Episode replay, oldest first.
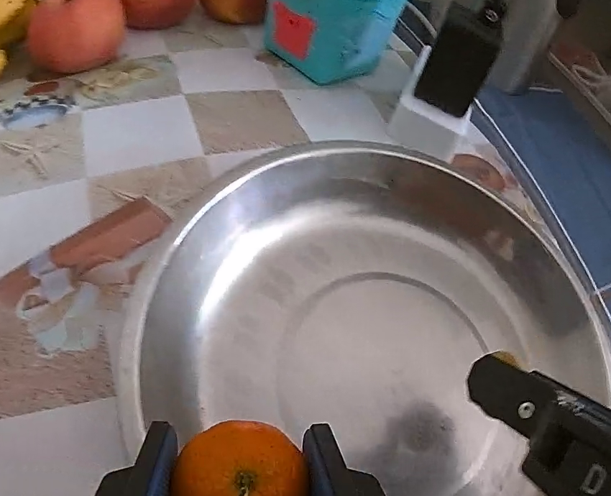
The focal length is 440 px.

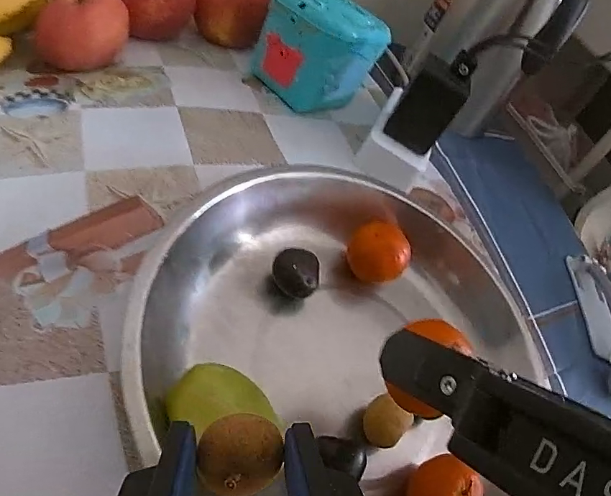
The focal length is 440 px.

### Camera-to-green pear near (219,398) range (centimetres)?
14.5

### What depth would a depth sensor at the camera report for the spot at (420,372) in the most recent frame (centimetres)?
13.2

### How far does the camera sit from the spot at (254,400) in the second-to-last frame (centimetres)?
17.1

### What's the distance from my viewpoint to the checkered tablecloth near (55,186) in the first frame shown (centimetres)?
20.9

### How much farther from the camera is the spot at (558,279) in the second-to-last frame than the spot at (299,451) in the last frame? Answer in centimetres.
11.5

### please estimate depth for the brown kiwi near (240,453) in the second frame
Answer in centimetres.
10.9

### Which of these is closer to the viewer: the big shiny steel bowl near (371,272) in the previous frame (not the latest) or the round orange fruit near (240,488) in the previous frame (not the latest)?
round orange fruit

